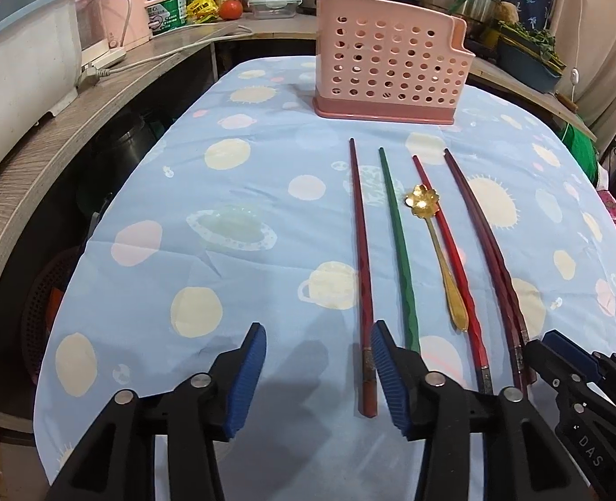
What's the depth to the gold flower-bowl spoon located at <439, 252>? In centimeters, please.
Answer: 18.6 cm
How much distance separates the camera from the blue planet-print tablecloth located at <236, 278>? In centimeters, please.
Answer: 17.1 cm
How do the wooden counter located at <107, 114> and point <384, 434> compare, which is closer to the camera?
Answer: point <384, 434>
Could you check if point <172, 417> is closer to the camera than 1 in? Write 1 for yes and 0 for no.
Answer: 0
